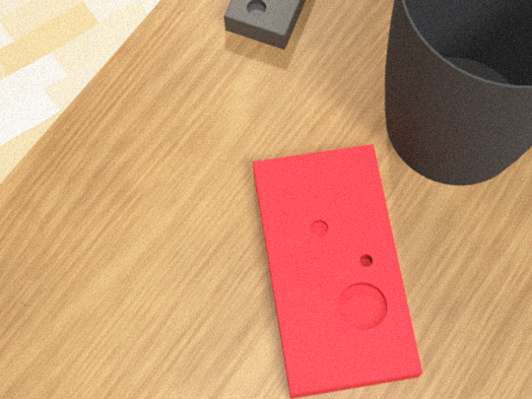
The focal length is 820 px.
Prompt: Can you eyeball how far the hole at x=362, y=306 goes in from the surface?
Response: 5 mm

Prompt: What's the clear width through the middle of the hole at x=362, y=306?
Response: 26 mm

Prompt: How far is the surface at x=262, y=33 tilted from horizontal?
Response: 89 deg

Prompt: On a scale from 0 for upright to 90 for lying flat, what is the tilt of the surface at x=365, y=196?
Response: 90 deg

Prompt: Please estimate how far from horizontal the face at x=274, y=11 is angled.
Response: 0 deg

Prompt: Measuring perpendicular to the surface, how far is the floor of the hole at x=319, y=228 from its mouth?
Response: 4 mm

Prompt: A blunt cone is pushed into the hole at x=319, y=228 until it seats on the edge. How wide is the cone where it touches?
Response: 10 mm

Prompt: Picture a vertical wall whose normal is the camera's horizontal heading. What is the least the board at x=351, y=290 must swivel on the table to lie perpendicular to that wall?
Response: 5 deg

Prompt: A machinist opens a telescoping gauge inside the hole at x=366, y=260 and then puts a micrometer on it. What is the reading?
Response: 7 mm

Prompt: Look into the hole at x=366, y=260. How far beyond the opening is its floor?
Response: 8 mm

